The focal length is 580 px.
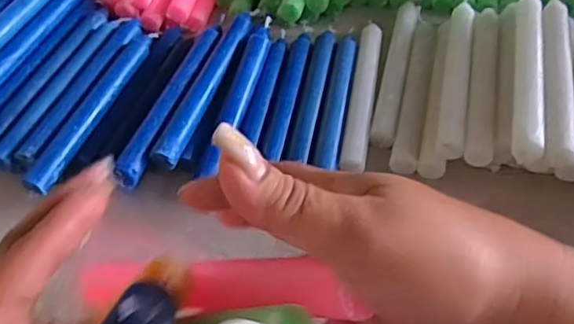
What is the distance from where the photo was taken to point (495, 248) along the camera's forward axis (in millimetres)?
187

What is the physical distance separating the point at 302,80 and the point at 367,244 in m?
0.387

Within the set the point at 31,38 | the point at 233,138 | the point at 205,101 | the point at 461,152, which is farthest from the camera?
the point at 31,38

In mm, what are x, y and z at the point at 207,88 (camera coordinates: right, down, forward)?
(-73, -67, 533)

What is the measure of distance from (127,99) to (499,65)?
344 millimetres

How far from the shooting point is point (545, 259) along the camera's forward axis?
191 millimetres

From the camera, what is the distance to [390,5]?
64.8cm

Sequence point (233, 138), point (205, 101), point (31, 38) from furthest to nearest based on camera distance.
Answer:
point (31, 38)
point (205, 101)
point (233, 138)

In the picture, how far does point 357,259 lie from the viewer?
0.181 metres

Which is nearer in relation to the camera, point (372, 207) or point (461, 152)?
point (372, 207)

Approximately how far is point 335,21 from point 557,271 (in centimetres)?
49.0

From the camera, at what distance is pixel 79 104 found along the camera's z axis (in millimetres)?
529

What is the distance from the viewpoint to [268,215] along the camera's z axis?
185 millimetres

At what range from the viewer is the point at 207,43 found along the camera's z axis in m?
0.571

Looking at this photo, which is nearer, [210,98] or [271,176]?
[271,176]

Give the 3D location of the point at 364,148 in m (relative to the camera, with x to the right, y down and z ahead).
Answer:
(0.066, -0.012, 0.495)

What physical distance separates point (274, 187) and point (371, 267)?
0.039 meters

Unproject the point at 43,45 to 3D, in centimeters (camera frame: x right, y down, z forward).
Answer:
(-24.7, -11.8, 58.8)

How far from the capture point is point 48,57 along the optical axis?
1.915 feet

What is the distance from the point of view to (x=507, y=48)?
1.765 ft

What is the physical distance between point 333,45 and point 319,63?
0.033 m

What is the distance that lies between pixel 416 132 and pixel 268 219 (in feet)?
1.110

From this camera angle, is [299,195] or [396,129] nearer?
[299,195]
